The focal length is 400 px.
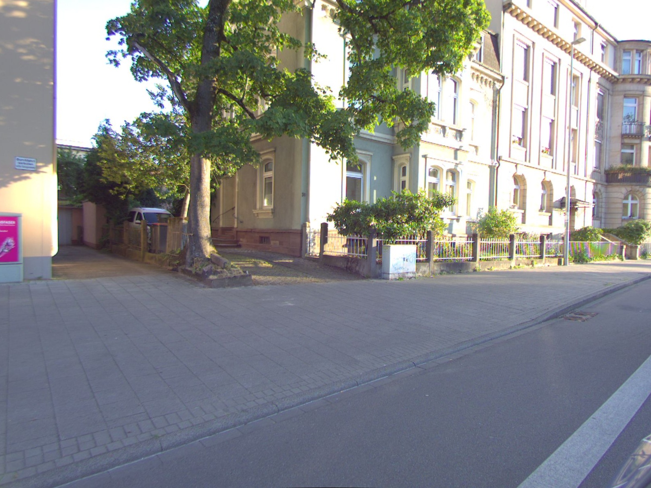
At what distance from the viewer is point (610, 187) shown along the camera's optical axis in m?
31.5

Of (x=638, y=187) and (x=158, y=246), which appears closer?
(x=158, y=246)

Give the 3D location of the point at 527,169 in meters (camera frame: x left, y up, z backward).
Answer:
(-12.01, 4.28, -23.76)

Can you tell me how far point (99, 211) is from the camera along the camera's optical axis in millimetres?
21188

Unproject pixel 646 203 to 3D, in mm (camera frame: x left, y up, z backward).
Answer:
(-25152, 3089, -31223)

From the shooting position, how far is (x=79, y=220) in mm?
26013

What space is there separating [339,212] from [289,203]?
10.0 ft

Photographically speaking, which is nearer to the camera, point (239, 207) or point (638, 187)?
point (239, 207)

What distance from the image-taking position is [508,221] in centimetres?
2078

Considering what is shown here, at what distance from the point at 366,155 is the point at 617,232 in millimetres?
20831

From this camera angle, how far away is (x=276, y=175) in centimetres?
1576

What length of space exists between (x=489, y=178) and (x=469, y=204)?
1.73m

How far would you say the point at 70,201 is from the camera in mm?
27664

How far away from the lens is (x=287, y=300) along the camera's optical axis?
781 cm

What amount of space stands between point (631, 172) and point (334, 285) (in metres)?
32.2

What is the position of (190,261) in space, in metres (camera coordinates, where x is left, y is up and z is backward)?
(3.32, -0.42, -10.03)

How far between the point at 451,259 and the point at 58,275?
461 inches

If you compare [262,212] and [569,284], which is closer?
[569,284]

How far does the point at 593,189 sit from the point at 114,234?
104 feet

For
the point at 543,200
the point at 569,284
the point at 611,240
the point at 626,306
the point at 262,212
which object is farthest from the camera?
the point at 543,200

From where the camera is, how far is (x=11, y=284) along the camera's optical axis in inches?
310

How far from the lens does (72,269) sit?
10.9 metres

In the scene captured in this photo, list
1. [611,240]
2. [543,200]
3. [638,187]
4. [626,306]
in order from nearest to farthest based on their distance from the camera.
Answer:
[626,306], [611,240], [543,200], [638,187]
